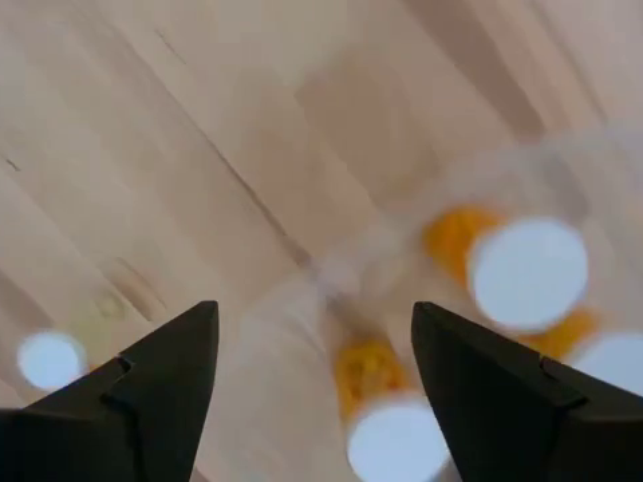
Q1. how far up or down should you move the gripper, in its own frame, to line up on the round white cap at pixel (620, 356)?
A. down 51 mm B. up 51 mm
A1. A

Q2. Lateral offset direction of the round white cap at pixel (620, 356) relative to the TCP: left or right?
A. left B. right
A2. B

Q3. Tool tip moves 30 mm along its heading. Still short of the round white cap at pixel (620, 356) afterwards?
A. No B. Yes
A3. B

